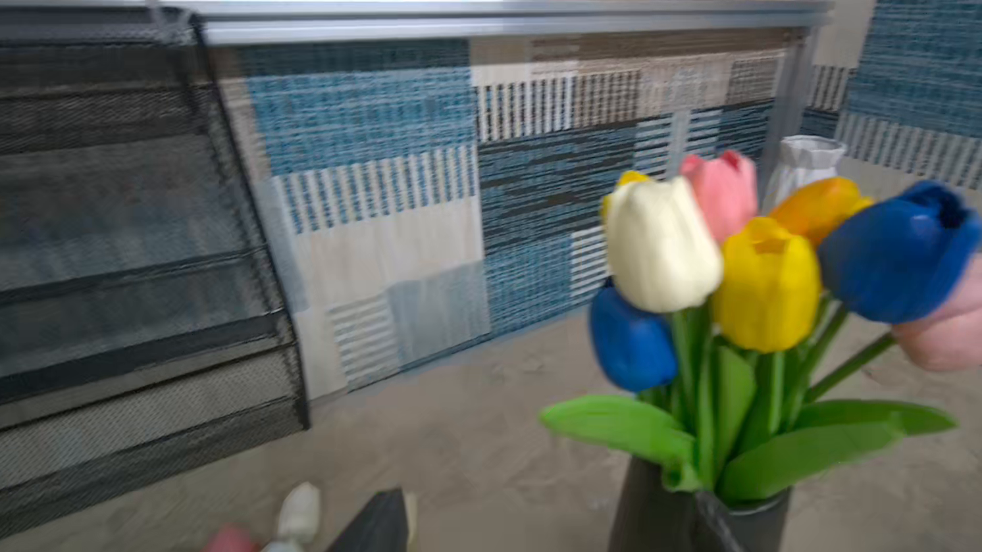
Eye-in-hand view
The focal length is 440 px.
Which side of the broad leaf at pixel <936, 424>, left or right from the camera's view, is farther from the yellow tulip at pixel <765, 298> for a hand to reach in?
Right

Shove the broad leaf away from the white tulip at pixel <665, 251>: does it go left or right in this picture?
Right

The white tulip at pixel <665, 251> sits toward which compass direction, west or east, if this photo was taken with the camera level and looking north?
East

